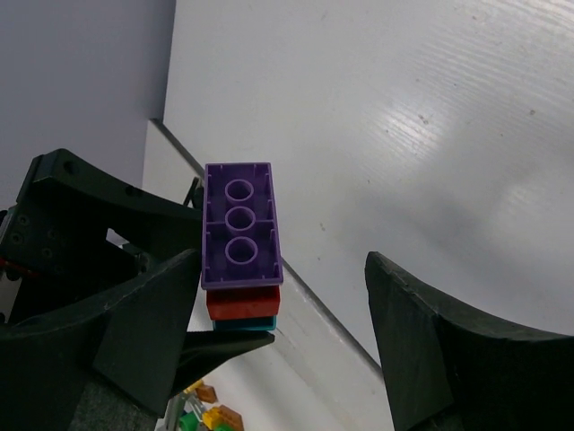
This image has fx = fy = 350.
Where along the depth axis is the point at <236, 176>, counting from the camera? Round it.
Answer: 17 centimeters.
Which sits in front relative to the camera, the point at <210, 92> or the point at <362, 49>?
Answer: The point at <362, 49>.
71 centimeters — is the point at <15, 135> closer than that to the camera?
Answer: Yes.
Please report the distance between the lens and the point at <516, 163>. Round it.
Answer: 25 centimeters.
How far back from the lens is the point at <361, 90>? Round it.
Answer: 32 centimeters.
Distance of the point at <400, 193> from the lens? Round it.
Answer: 32 centimeters.
